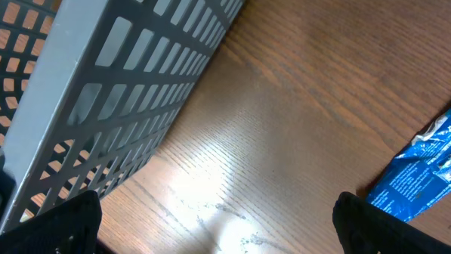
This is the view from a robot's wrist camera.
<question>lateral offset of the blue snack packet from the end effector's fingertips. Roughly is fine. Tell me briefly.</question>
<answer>Roughly 229 mm to the right.</answer>
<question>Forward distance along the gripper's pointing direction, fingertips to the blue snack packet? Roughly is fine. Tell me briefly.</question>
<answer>The blue snack packet: 145 mm.</answer>
